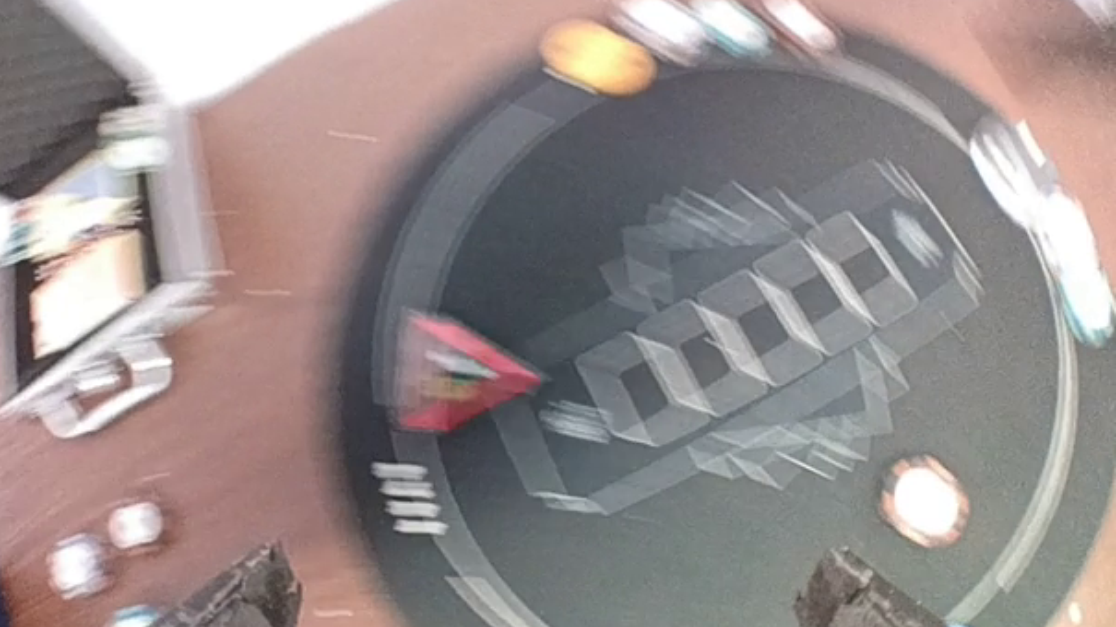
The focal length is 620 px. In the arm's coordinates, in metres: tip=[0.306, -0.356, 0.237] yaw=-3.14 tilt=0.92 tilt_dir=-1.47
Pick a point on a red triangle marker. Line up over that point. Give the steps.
Red triangle marker: at (454, 373)
Going straight down, the gripper lands at: (601, 582)
Error right in the picture ≈ -0.077 m
Error up in the picture ≈ 0.110 m
Picture right, in the arm's axes = (cos(yaw), sin(yaw)) = (cos(-3.14), sin(-3.14)) = (-1.000, -0.002)
Picture up, in the arm's axes = (-sin(yaw), cos(yaw)) = (0.002, -1.000)
Move = error right · picture right + error up · picture up = -0.077 · (-1.000, -0.002) + 0.110 · (0.002, -1.000) = (0.077, -0.110) m
Goal = tip + move = (0.306, -0.356) + (0.077, -0.110) = (0.383, -0.466) m
Length of the move = √(0.077² + (-0.110)²) = 0.134 m
Already lined up (within 0.02 m)? 0.134 ≥ 0.02, so no
